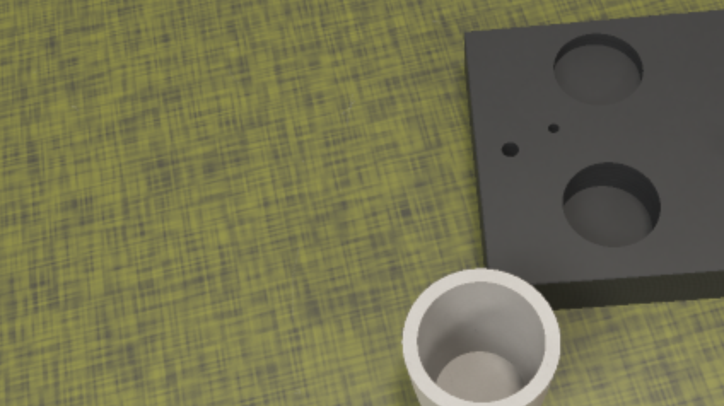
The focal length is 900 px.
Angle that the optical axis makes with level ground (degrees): 60
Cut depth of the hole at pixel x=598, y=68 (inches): 0.3
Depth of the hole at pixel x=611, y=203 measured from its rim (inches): 0.8
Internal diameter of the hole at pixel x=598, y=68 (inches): 1.5
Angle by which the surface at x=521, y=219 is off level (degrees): 0
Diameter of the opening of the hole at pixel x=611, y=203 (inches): 1.6
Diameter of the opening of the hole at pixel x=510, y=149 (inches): 0.3
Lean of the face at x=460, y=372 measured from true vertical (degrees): 90
